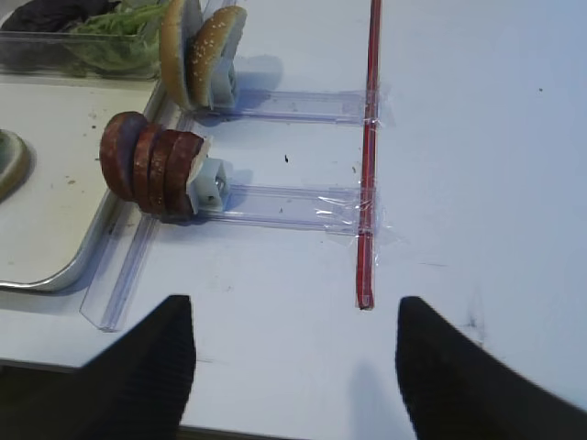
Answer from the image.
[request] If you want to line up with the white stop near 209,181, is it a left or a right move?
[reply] left
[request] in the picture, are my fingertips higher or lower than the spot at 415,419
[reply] higher
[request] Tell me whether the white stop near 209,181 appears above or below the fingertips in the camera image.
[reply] above
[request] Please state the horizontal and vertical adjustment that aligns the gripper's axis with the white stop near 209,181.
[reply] left 6.0 centimetres / down 2.6 centimetres
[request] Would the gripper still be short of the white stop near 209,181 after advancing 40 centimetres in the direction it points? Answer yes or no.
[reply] no
